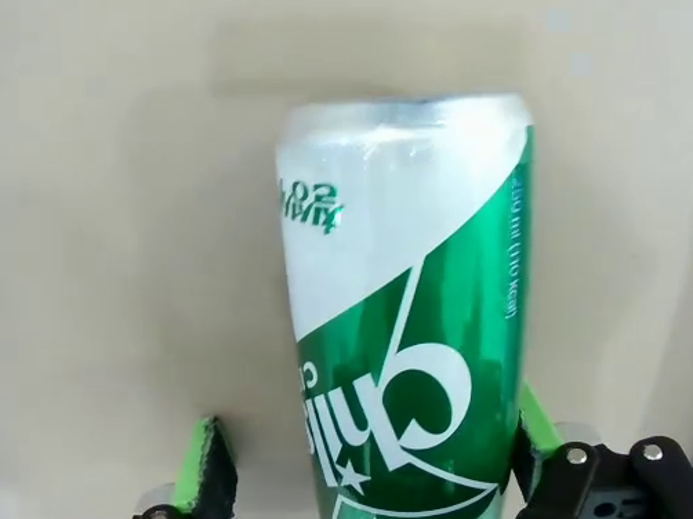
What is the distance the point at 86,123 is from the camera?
11.4 centimetres

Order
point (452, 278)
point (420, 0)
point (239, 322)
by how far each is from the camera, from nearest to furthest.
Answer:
point (452, 278), point (420, 0), point (239, 322)

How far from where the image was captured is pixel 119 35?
10.8 centimetres

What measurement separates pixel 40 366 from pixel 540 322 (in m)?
0.15

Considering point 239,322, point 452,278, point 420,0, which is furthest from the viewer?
point 239,322

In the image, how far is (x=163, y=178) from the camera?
0.396 ft

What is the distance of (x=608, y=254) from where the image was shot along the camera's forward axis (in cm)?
13.8

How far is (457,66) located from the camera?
0.12 metres

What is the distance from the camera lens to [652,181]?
13.2 centimetres

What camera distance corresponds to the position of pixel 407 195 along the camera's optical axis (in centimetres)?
7.8

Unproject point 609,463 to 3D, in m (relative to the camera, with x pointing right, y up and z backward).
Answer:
(0.057, -0.044, -0.092)

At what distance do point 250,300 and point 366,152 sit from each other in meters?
0.07

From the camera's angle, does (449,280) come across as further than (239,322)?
No

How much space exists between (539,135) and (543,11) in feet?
0.11

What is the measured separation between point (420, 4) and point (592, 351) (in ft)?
0.38

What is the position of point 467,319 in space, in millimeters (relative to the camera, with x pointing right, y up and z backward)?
(21, -11, -86)

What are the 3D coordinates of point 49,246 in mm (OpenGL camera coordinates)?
(-83, 4, -123)

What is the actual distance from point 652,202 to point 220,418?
0.15 metres

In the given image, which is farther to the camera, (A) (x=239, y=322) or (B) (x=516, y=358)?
(A) (x=239, y=322)

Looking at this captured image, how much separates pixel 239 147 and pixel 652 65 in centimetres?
12.1

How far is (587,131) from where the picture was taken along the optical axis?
12.6 centimetres

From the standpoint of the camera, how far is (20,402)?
137mm
